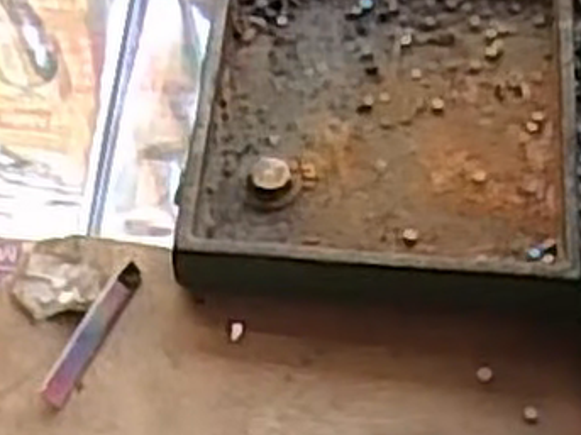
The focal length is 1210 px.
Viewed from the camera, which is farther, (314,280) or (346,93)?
(346,93)

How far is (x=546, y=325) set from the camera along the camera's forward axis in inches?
15.77

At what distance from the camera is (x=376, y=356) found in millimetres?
396

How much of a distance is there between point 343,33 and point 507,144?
3.05 inches

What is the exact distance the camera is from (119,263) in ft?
1.342

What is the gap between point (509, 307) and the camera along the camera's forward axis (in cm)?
40.4

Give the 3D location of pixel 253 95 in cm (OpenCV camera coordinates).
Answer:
(-1.3, -4.4, 44.2)

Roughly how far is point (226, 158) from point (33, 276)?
0.076 metres

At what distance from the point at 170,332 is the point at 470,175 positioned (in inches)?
4.58

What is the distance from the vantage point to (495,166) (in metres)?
0.423

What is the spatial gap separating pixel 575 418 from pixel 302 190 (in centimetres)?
11.9

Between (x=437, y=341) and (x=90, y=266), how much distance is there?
11.8 centimetres

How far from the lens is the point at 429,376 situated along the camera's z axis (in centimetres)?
39.4

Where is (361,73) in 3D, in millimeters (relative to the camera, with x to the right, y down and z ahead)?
(26, -53, 446)

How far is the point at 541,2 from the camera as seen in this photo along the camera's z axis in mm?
463

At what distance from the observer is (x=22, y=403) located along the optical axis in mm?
385

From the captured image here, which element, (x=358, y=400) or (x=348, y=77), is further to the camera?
(x=348, y=77)

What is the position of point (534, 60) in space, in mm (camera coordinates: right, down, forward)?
(91, -59, 449)

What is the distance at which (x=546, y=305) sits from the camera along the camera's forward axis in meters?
0.403

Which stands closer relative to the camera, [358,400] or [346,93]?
[358,400]

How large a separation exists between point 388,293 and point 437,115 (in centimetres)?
7.3
